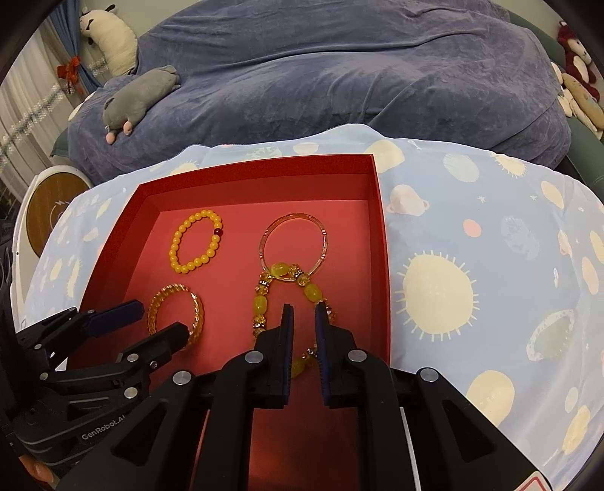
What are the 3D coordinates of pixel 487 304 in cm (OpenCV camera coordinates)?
(13.7, 3.7, 13.2)

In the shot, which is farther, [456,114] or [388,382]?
[456,114]

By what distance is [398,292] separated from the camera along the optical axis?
0.488ft

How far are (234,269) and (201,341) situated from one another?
6.4 cm

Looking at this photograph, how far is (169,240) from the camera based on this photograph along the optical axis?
0.700ft

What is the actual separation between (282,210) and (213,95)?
69.5cm

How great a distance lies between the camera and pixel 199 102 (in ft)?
2.014

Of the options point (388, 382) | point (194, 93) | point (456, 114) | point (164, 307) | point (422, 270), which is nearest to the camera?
point (388, 382)

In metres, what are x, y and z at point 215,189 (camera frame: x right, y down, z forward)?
(-0.083, -0.061, 0.205)

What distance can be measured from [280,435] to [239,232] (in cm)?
16.3

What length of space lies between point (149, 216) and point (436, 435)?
29.3 cm

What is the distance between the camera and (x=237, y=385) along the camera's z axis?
6.4 cm

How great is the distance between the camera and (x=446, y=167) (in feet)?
0.674

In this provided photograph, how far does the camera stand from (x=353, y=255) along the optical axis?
0.557ft

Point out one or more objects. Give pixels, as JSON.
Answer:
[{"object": "tangled amber bracelet", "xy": [264, 306]}]

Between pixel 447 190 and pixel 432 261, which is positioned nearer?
pixel 432 261

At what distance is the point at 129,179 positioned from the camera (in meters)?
0.322

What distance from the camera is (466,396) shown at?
0.103 m
